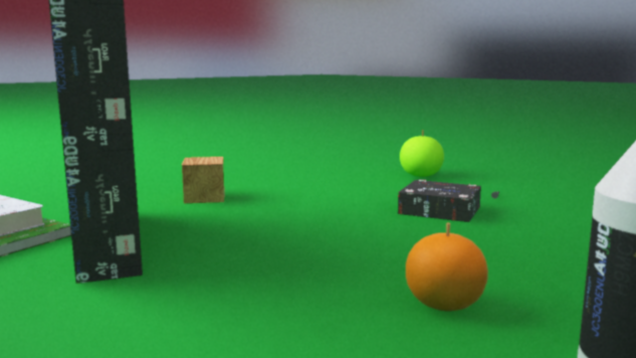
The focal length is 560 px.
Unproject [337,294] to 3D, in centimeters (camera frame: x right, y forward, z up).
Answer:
(1.6, 46.9, -9.5)

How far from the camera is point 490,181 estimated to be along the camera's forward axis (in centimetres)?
89.4

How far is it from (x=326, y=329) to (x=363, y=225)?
10.28 inches

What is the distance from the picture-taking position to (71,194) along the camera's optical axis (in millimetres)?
475

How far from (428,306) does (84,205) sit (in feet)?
0.971

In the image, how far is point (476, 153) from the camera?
115.8 centimetres

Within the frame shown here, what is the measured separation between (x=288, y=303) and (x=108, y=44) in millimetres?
256

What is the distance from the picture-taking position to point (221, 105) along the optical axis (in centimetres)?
233.4

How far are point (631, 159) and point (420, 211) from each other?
1.265 ft

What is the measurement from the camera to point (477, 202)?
716mm

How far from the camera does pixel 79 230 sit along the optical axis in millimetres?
483

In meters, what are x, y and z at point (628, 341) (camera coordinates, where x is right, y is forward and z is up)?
(0.174, 0.313, -0.091)

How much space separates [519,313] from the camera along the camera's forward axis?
0.433m

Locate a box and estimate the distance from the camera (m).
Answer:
(94,104), 0.467 m

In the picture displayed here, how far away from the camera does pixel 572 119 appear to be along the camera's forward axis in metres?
1.805
